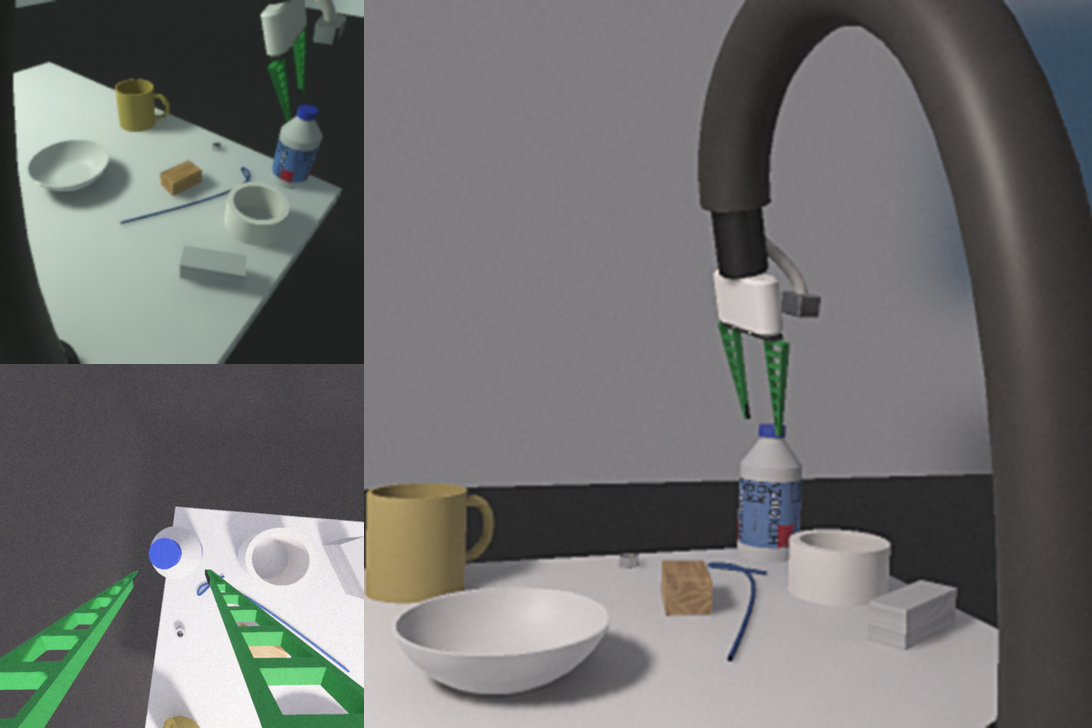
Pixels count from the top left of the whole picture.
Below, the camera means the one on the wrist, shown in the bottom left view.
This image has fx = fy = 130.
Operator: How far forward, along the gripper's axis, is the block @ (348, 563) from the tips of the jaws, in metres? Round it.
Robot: About 0.07 metres.
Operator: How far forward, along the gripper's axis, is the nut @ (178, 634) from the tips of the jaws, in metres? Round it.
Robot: About 0.09 metres.
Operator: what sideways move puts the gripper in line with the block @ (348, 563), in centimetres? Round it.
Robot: 25 centimetres right.
